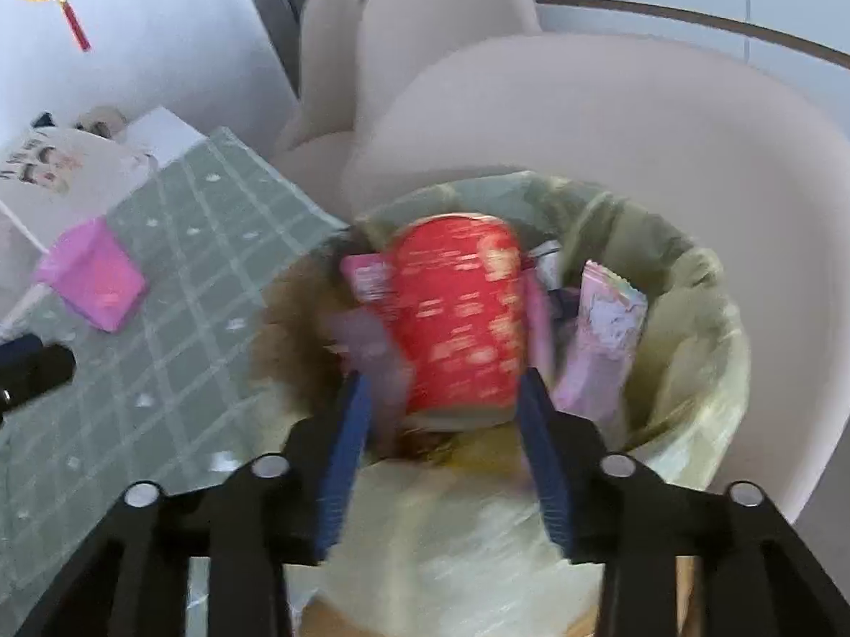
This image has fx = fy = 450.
Q1. Give a pixel on a red paper cup, and its distance along the optical axis in cm. It may not be in the frame, in which case answer 'not visible'.
A1. (463, 321), 17.7cm

Q2. Point to the bin liner, then give the depth in cm. It may not be in the frame, in which case answer 'not visible'.
A2. (700, 292), 17.3cm

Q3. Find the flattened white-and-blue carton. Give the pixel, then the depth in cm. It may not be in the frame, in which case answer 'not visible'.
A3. not visible

Q4. Need depth of the tablecloth seen at (182, 249) from the camera. Use cm. It may not be in the frame, in which case answer 'not visible'.
A4. 40.4

